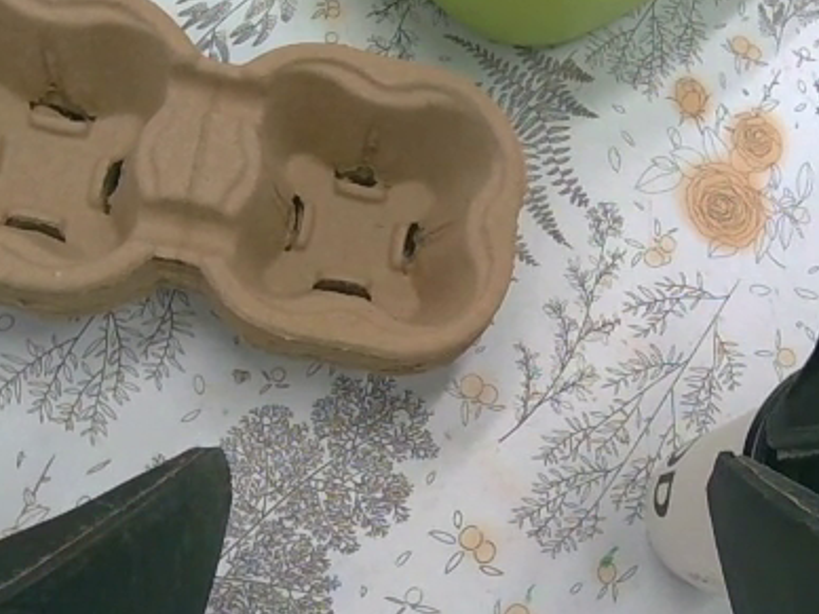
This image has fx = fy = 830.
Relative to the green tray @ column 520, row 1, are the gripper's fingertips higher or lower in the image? Lower
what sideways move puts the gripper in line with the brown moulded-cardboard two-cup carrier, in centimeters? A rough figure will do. Left by 15 cm
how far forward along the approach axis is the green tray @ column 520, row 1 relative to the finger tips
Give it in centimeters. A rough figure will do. 23 cm
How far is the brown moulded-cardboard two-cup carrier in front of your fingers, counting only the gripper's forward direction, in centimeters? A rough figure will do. 16 cm
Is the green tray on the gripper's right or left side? Right
